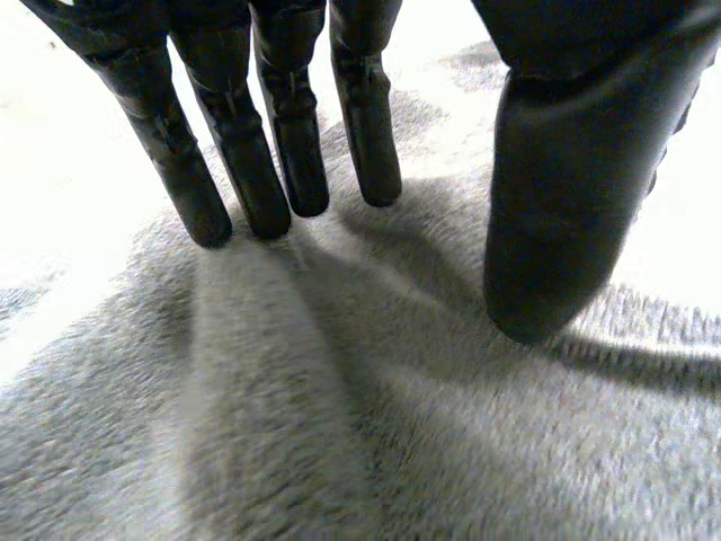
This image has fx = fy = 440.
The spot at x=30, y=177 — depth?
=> 55.3 centimeters
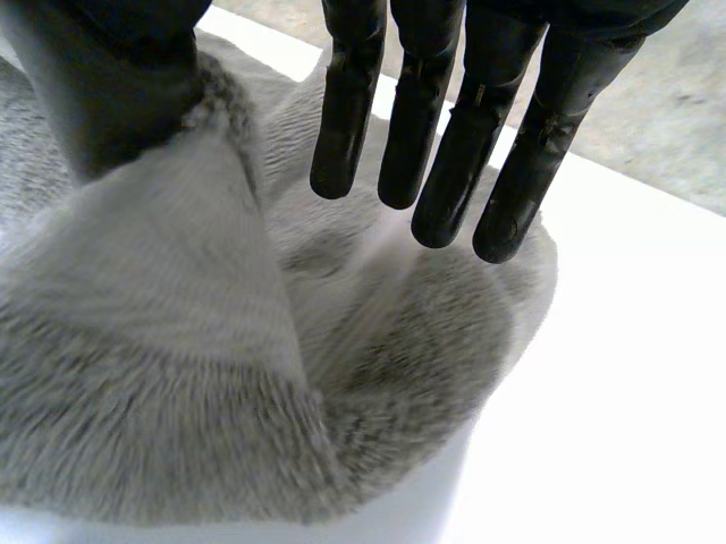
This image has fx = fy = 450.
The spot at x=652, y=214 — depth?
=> 50.5 centimeters
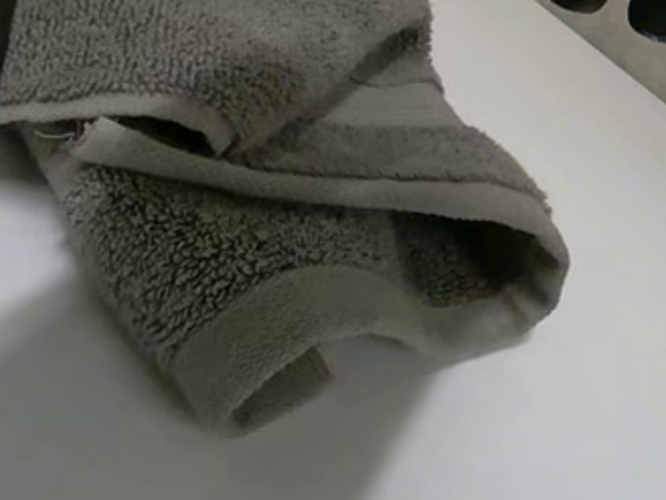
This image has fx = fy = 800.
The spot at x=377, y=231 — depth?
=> 22.0 centimeters
